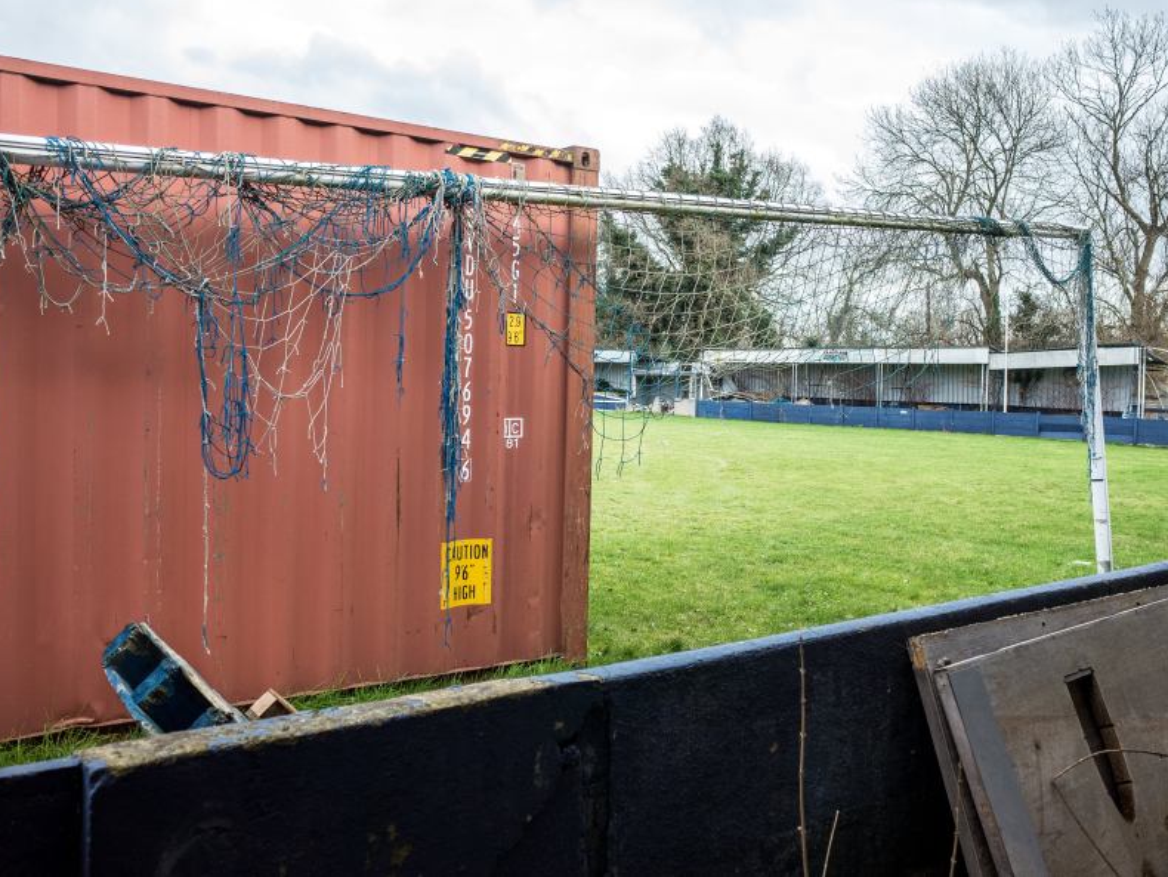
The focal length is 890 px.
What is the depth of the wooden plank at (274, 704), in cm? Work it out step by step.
Edges: (245, 715), (296, 708)
True size ≈ 19.4 cm
Size in the image = √((296 - 245)² + (715 - 708)²) = 51 px
Distance = focal length × true size / size in the image = 890 × 19.4 / 51 = 338.5 cm
